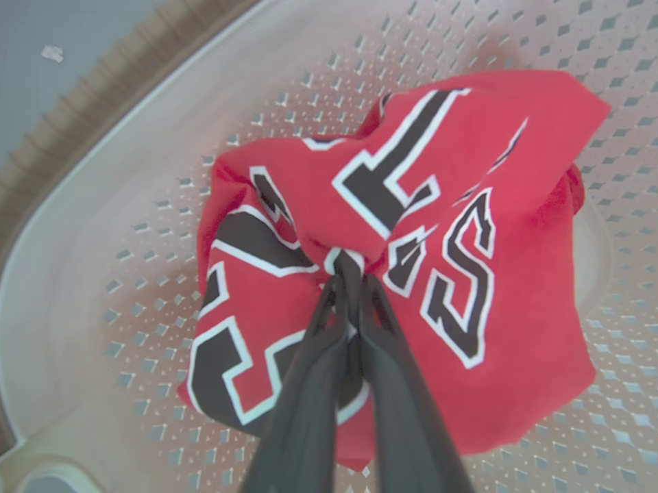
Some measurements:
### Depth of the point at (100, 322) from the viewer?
18.1 cm.

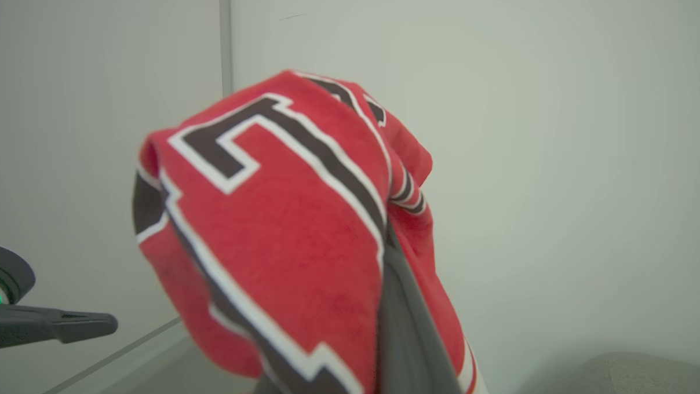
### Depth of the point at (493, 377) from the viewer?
57.3 cm.

